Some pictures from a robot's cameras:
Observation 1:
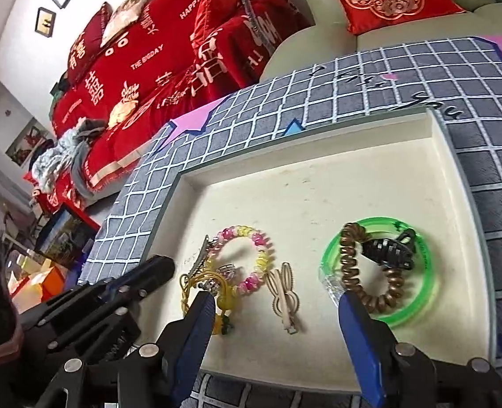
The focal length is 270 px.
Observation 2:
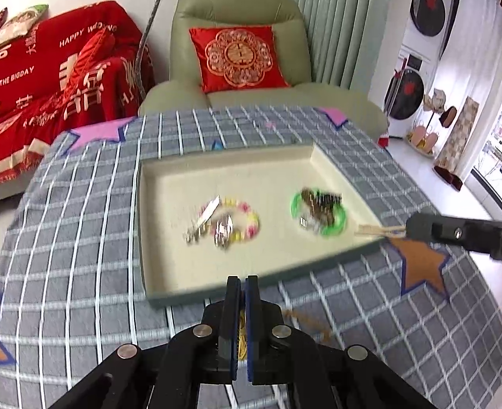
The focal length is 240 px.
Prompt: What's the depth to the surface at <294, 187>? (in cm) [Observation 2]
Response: 28.4

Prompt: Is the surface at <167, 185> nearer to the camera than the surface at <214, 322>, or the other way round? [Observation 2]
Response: surface at <214, 322>

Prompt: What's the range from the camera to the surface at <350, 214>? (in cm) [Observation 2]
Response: 26.1

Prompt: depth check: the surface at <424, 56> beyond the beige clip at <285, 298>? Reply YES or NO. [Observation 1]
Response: YES

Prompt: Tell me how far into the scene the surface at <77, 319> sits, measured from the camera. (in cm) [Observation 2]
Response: 13.3

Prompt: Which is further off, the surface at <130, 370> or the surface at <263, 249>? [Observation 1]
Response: surface at <263, 249>

